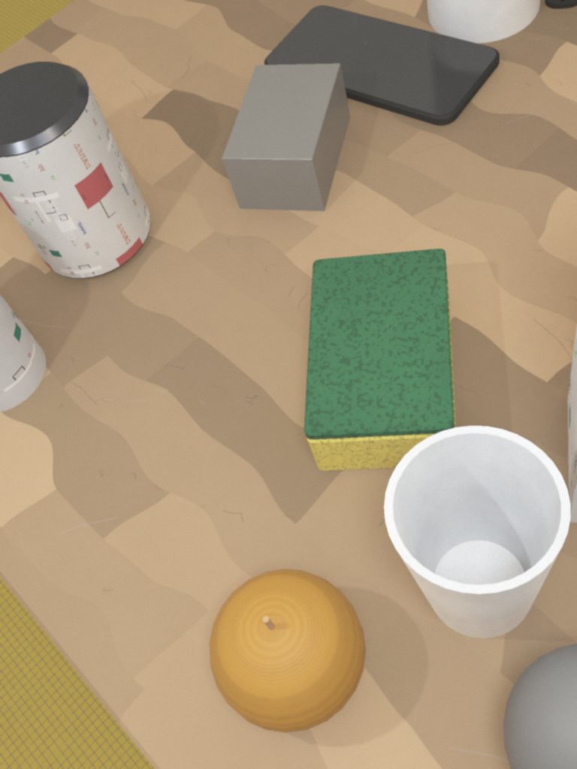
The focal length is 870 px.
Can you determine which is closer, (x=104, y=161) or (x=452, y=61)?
(x=104, y=161)

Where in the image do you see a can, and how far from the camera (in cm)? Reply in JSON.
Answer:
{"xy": [67, 173], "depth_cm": 47.2}

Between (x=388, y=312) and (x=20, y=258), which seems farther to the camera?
(x=20, y=258)

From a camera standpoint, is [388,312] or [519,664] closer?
[519,664]

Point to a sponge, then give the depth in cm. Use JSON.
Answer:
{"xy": [378, 357], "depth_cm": 42.1}

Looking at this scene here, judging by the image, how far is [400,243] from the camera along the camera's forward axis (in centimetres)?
50.7

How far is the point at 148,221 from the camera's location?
54.8 cm

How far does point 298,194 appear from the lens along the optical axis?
52.5 cm

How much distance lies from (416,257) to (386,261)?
0.015m

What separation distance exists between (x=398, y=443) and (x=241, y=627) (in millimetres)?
117

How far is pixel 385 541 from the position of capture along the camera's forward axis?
412mm

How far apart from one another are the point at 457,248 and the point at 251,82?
171 mm

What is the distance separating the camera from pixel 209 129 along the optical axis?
0.596 m

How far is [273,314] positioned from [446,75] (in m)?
0.206

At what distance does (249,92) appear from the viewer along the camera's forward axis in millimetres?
541

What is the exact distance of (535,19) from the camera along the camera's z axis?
58.9cm

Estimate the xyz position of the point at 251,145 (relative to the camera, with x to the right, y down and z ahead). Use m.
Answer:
(-0.022, -0.141, 0.514)

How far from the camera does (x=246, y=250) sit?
0.529 meters

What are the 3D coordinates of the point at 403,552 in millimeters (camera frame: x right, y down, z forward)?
(41, 61, 315)
